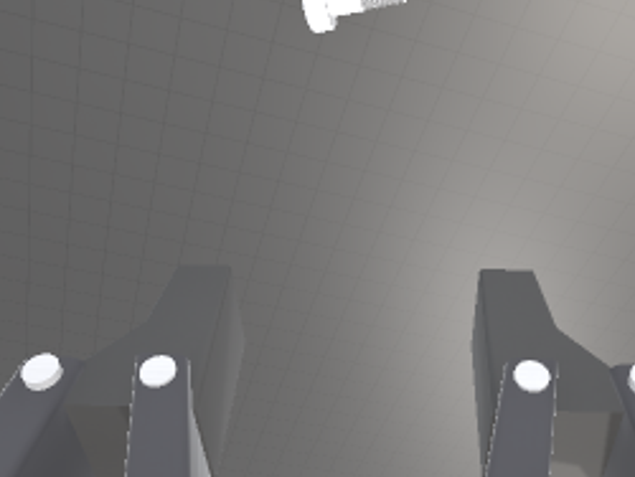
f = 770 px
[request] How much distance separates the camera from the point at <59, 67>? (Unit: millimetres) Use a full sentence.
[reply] The distance from the camera to the point at <59, 67> is 259 millimetres.
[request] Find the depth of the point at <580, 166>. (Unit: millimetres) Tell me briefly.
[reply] The camera depth at the point at <580, 166> is 273 millimetres.
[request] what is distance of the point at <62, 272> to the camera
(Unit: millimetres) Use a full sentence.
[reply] Looking through the camera, the point at <62, 272> is about 333 millimetres away.
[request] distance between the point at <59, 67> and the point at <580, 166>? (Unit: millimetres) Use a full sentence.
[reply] Taking depth into account, the point at <59, 67> and the point at <580, 166> are 183 millimetres apart.
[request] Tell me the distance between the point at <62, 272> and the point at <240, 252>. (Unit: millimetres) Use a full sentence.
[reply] The distance of the point at <62, 272> from the point at <240, 252> is about 75 millimetres.
